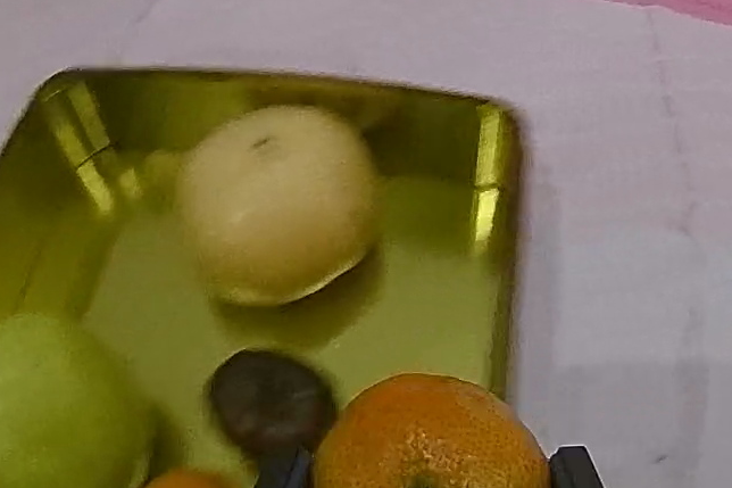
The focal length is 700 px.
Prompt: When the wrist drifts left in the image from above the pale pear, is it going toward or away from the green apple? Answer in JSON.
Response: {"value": "toward"}

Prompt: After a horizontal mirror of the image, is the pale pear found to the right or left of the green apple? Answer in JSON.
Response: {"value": "left"}

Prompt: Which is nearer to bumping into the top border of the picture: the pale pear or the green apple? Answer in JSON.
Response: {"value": "the pale pear"}

